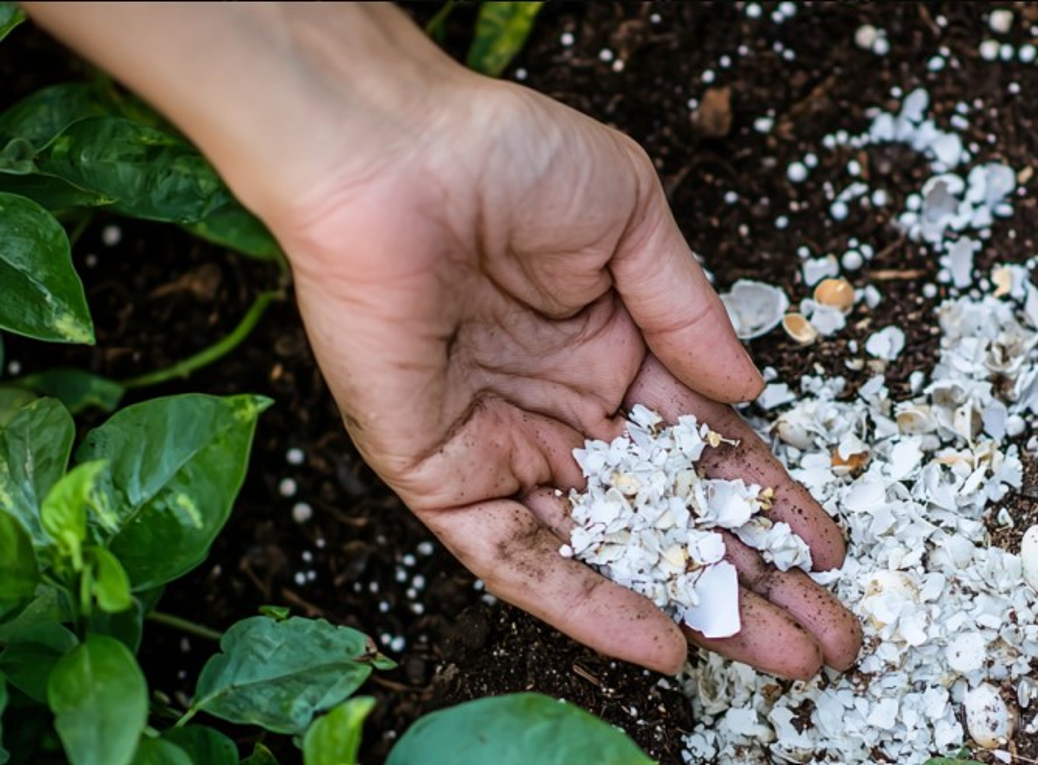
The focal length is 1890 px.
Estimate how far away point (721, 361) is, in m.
0.653
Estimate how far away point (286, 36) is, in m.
0.580
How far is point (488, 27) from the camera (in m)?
0.785
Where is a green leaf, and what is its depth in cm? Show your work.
Pixel: (283, 672)
Edges: (196, 691), (376, 652)
Size in pixels = √((376 - 196)² + (691 - 652)²) = 184 px
Physical size ≈ 5.8 cm
Distance = focal length × physical size / size in pixels = 1890 × 5.8 / 184 = 59.6 cm
